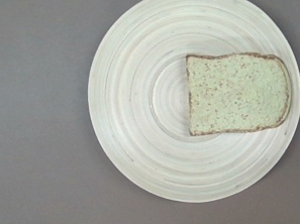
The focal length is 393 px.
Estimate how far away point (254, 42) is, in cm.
54.2
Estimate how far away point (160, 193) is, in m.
0.59
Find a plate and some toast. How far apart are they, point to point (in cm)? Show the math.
Plate: pixel (135, 112), depth ≈ 58.7 cm
Toast: pixel (237, 95), depth ≈ 54.8 cm
Gap in the image plane ≈ 15.0 cm
Depth gap = 58.7 − 54.8 = 3.9 cm
Total distance = √(gap in the image plane² + depth gap²) = √(15.0² + 3.9²) = 15.5 cm
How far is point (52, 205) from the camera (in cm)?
64.0
